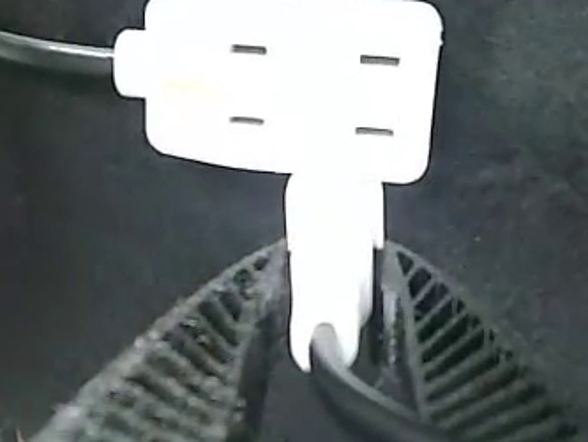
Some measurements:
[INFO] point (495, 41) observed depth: 0.14m.
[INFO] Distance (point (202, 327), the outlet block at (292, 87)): 0.04m.
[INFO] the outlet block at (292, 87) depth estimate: 0.13m.
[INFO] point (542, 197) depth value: 0.15m.
